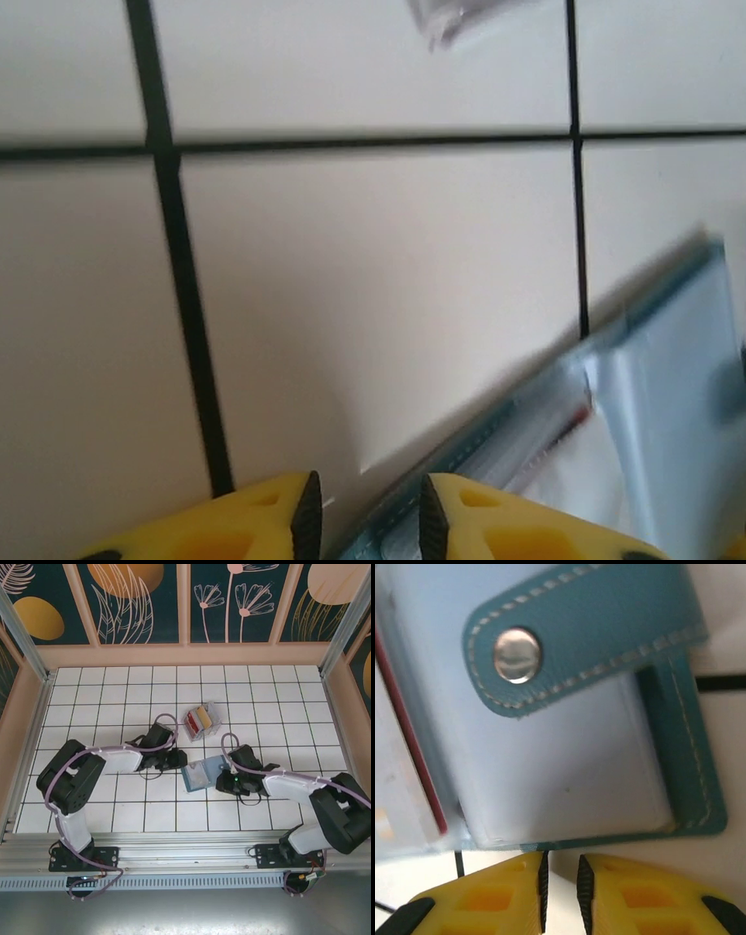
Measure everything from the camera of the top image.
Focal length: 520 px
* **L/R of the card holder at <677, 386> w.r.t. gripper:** right
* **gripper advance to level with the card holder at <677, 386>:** 6 centimeters
